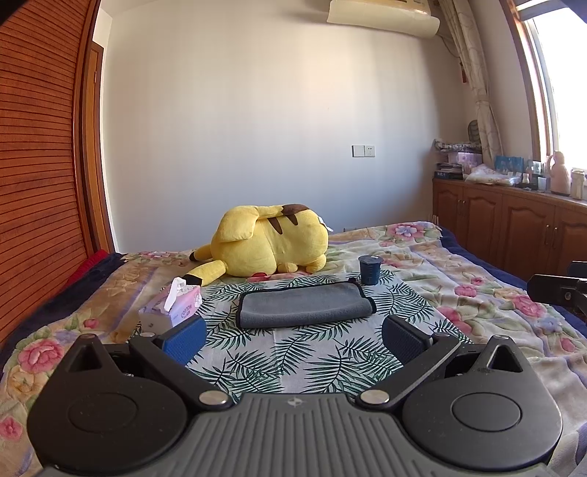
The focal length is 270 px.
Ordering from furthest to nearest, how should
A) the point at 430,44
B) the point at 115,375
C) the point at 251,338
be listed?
1. the point at 430,44
2. the point at 251,338
3. the point at 115,375

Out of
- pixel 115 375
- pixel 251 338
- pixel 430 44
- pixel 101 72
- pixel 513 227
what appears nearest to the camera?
pixel 115 375

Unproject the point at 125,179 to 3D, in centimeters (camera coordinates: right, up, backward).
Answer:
(-123.5, 53.9, -163.4)

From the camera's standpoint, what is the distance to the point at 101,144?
148.8cm

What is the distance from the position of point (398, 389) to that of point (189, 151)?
1.89 metres

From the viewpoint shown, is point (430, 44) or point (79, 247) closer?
point (79, 247)

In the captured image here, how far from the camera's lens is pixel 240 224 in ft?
2.63

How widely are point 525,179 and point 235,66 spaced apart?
194.4 cm

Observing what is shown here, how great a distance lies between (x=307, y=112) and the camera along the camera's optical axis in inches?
64.95

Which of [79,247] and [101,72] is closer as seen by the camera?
[79,247]

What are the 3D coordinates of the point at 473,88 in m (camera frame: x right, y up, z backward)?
(1.248, 1.174, -1.361)

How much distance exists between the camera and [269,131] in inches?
65.64

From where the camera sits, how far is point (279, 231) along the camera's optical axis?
2.801 feet

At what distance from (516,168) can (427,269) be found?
1178 millimetres

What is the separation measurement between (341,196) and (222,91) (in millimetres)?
1103

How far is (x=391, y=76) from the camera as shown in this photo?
5.266 feet

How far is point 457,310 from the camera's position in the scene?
0.56 meters

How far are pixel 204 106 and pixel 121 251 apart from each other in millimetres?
1229

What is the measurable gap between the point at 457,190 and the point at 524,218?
24.28 inches

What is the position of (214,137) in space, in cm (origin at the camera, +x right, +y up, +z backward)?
(-55.1, 77.8, -163.5)

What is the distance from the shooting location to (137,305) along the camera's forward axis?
642mm

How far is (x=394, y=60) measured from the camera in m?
1.57

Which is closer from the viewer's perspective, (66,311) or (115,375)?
(115,375)
